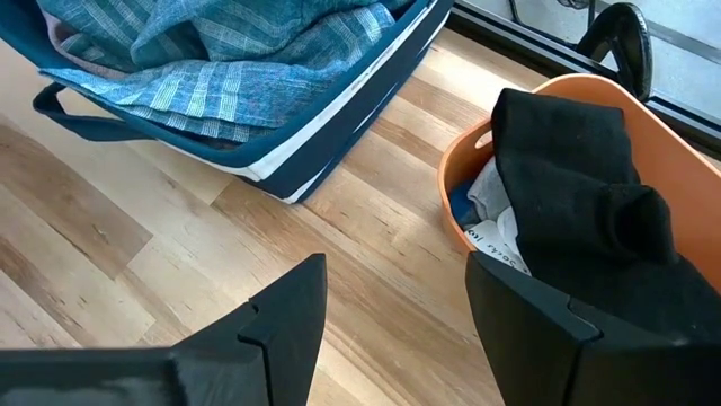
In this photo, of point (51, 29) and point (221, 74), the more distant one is point (51, 29).
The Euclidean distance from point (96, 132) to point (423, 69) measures 26.9 cm.
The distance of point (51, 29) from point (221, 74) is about 14.9 cm.
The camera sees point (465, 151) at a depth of 24.3 cm.
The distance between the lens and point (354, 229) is 29.3 cm.
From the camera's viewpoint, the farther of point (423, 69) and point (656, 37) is point (656, 37).
